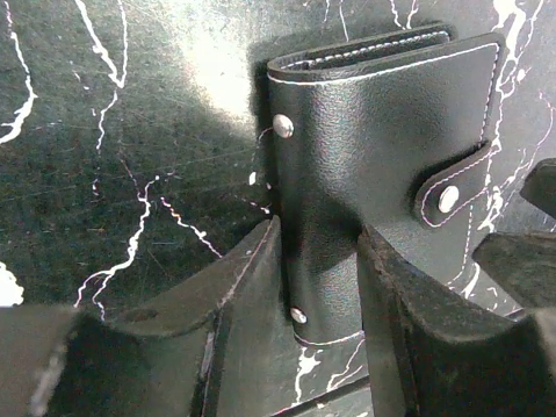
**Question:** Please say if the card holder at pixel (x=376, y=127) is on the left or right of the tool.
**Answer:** right

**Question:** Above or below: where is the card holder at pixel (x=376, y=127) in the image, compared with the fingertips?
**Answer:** above

